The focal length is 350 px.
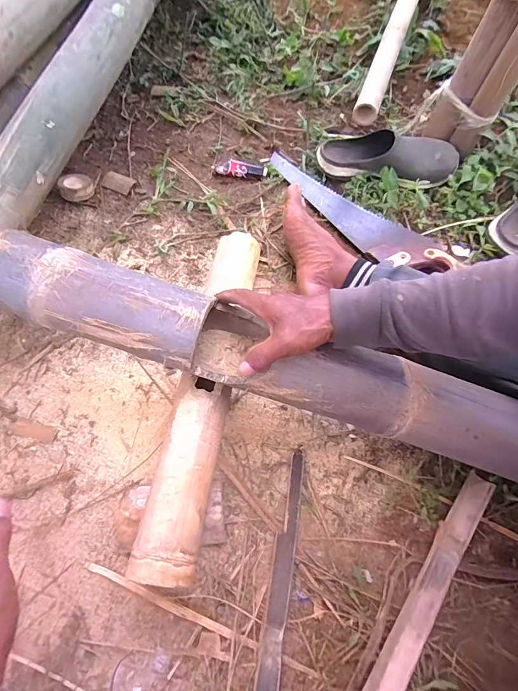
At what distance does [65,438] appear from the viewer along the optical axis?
0.528 meters

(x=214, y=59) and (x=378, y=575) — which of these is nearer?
(x=378, y=575)

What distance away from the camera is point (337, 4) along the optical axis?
2.876ft

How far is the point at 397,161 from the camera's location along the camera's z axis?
0.684 metres

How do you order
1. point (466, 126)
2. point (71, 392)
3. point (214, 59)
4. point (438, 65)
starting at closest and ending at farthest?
point (71, 392) → point (466, 126) → point (438, 65) → point (214, 59)

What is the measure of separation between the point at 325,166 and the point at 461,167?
0.272 meters

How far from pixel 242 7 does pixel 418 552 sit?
1224 mm

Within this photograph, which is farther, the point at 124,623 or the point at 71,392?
the point at 71,392

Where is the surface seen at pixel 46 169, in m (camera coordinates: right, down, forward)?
(-0.306, -0.253, 0.510)

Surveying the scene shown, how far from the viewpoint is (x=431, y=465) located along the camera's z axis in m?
0.516

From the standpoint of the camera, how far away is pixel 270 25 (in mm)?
918

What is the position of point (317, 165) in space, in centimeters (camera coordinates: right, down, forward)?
(12.5, -38.2, 75.0)

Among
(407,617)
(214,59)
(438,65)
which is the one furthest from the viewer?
(214,59)

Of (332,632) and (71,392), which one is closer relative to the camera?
(332,632)

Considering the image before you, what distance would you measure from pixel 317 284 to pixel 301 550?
395mm

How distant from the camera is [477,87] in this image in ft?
2.162

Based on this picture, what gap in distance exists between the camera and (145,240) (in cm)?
69.1

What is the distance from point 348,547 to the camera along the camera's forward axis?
467 millimetres

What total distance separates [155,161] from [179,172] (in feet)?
0.218

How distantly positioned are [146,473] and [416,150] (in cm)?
74.7

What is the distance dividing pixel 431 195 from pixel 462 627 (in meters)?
0.721

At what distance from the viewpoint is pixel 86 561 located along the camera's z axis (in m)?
0.458

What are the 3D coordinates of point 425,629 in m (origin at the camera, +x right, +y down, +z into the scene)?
(0.194, 0.331, 0.412)
